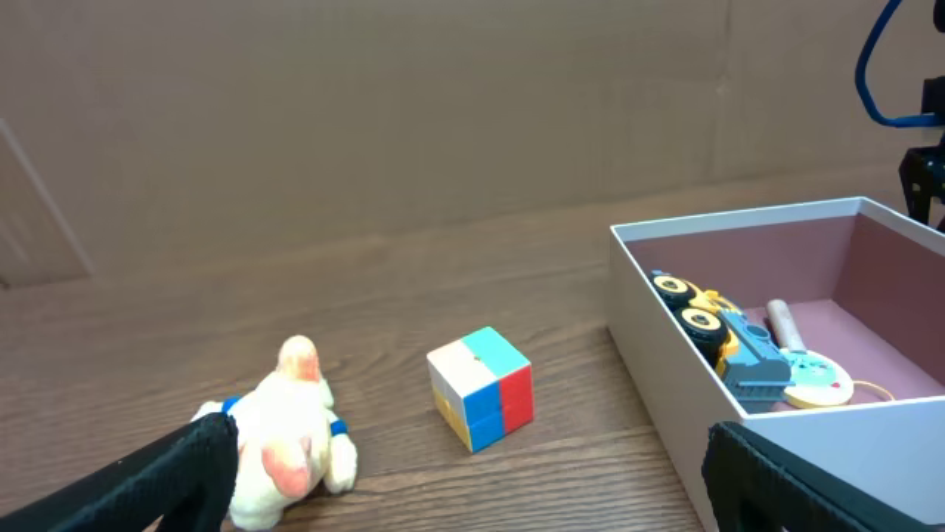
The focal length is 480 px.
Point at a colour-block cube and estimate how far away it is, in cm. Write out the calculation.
Location: (480, 370)
Endpoints: (460, 338), (507, 432)
Size in pixels = √((507 - 460)² + (432 - 338)²) = 105 px
Actual size ≈ 6.6 cm
Depth = focal length × actual size / size in pixels = 480 × 6.6 / 105 = 30.2 cm
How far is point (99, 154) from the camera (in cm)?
52.4
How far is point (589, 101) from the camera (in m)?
0.567
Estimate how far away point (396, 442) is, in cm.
31.2
